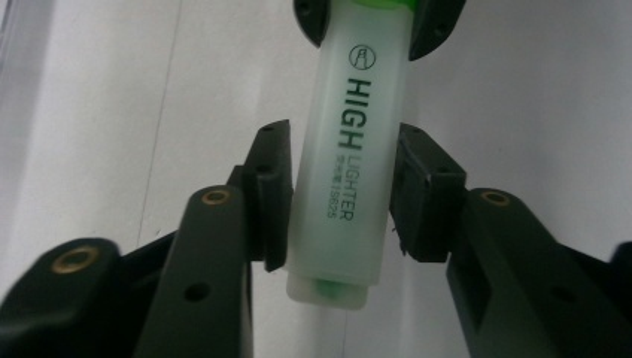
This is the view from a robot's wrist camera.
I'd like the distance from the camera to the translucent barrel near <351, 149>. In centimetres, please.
7.5 centimetres.
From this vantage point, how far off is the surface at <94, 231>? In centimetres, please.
14.2 centimetres.
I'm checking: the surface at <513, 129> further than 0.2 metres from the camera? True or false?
False.
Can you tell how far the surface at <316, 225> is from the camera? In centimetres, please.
7.3 centimetres.
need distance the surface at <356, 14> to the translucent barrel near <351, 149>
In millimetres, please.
33 millimetres.
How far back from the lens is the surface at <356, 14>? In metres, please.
0.077 metres.
